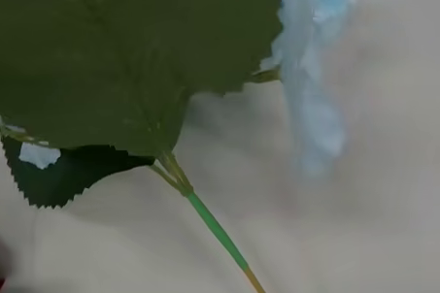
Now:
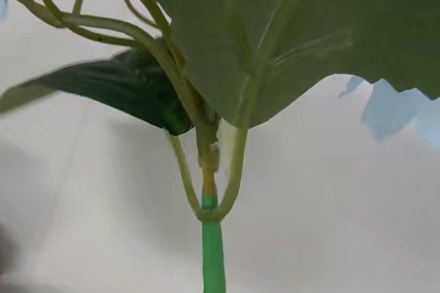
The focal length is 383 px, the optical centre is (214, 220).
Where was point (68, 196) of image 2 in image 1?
hidden
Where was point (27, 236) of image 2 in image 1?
[18, 238]
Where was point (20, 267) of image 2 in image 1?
[20, 269]
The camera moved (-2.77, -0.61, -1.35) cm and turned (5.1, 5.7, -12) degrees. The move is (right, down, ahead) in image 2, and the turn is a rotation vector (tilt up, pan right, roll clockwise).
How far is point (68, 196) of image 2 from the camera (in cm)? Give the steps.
Match in image 1: hidden, so can't triangulate
Depth by eye: about 21.5 cm
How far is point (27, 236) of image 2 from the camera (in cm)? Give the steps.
Match in image 1: (18, 238)
Lens distortion: small
Without the rotation = (18, 238) rotated by (-5.1, -5.7, 12) degrees = (-36, 226)
Shift in x = -36 - 27 = -63 px
Pixels from centre = -36 - 214 = -250 px
Depth = (focal length * move right - pixels from centre * move ahead) / shift = (383 * (-2.77) - (-250) * (-1.35)) / (-63) = (-1060.91 - 337.5) / (-63) = -1398.41 / (-63) = 22.2 cm
